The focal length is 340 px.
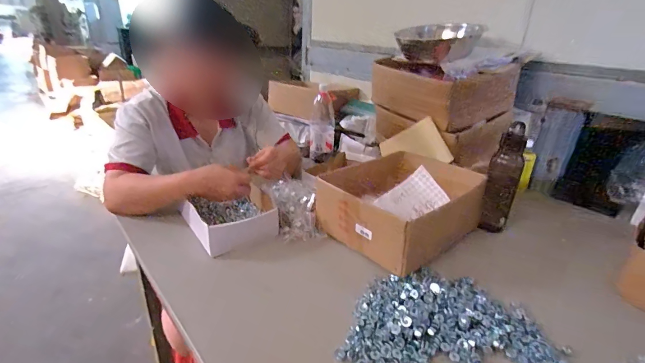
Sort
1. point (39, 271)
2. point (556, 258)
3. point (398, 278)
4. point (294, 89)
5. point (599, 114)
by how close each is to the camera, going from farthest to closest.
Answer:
point (39, 271) → point (294, 89) → point (599, 114) → point (556, 258) → point (398, 278)

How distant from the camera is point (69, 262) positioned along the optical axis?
1.676 metres

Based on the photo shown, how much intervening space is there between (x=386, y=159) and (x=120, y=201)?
624mm

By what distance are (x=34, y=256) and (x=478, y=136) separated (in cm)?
210.8

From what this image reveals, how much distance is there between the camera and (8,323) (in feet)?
4.640

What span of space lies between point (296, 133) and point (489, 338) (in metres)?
1.019

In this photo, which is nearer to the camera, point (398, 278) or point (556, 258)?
point (398, 278)

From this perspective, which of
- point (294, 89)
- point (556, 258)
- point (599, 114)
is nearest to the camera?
point (556, 258)

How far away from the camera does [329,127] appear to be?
3.968 ft

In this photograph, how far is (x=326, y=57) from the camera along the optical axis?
5.054ft

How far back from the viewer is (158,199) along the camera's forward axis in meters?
0.724

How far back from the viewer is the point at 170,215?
743 millimetres

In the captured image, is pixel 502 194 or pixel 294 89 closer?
pixel 502 194

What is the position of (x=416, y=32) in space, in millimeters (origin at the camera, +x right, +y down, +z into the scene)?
(278, -441, 1006)

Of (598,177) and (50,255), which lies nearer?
(598,177)

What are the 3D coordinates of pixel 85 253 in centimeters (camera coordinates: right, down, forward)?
(-118.9, 35.9, 170.4)

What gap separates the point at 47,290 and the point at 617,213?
2152mm

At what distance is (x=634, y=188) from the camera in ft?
2.696

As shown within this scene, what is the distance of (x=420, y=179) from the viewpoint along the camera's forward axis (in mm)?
748

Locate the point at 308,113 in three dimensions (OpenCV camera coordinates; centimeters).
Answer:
(-6.0, -29.7, 148.7)

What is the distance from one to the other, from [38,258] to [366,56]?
187.2cm

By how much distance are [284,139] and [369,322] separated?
64.3cm

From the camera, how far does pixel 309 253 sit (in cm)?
74.0
